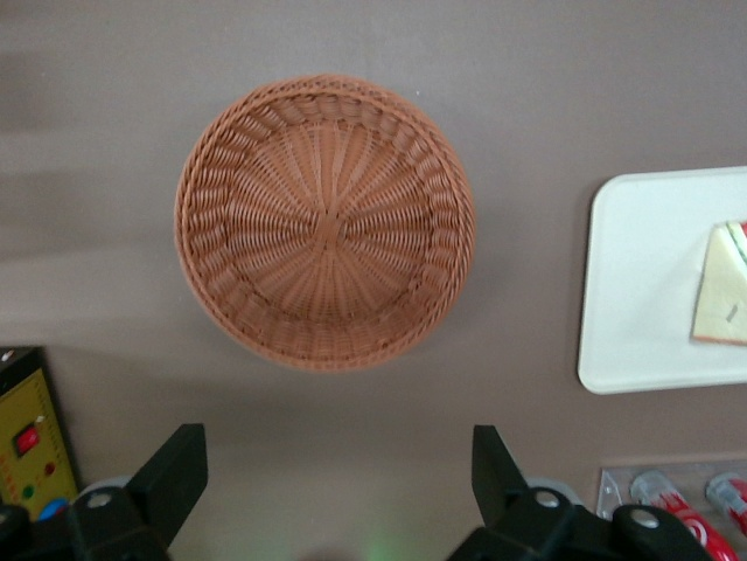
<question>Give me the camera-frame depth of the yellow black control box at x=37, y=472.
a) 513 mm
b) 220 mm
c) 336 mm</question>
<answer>a)</answer>
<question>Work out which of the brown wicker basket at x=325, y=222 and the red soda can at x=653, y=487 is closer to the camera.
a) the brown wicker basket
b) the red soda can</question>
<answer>a)</answer>
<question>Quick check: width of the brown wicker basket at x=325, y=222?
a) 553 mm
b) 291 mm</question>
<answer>b)</answer>
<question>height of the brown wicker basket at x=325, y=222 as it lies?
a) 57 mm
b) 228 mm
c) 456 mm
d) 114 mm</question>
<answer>a)</answer>
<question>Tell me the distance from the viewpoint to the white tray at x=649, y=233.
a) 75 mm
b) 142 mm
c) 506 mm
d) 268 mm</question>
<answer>c)</answer>
